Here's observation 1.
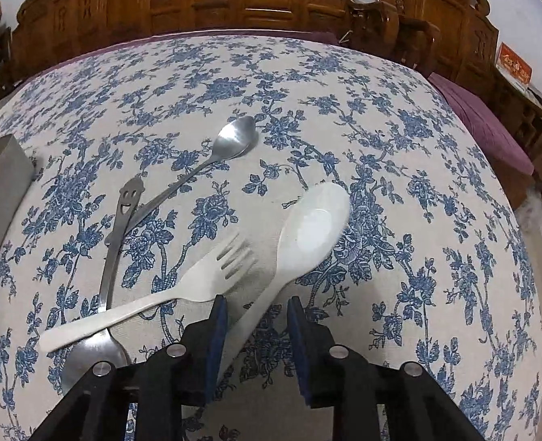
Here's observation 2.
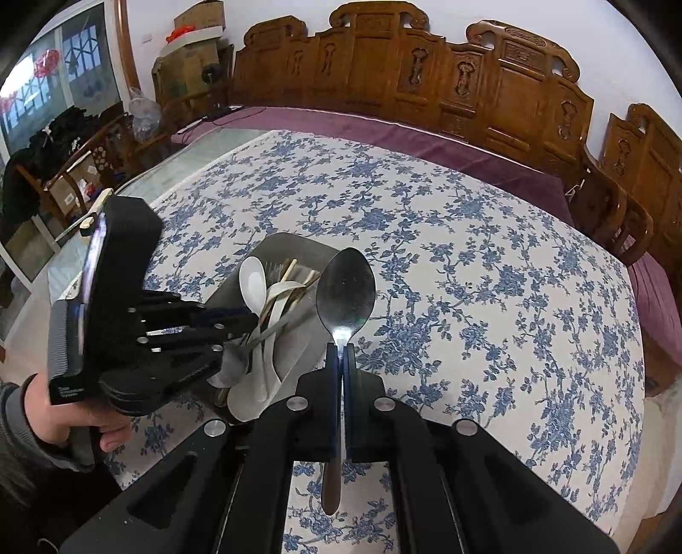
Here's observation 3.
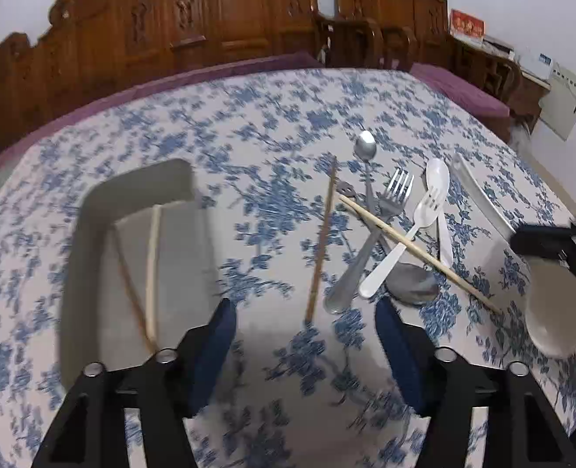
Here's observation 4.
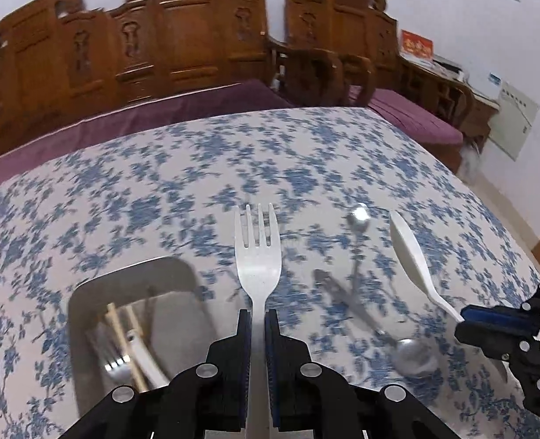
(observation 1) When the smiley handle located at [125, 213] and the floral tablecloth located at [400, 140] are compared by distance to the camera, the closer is the smiley handle.
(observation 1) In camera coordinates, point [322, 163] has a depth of 191mm.
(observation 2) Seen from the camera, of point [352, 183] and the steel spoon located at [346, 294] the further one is point [352, 183].
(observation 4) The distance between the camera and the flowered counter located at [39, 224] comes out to 310mm.
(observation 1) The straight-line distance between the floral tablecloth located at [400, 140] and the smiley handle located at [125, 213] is 262mm.
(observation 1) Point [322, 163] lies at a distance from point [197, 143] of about 102mm.
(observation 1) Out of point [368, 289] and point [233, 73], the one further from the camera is point [233, 73].
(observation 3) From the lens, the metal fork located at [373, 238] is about 238mm away.
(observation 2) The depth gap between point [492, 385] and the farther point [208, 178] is 284mm.
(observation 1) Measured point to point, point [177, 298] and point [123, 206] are 83mm apart.
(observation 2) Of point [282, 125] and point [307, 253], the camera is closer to point [307, 253].
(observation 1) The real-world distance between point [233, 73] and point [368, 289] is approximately 290mm.
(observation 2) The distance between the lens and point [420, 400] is 238mm.
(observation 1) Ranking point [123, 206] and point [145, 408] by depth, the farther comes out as point [123, 206].
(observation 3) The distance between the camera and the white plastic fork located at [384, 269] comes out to 212mm.
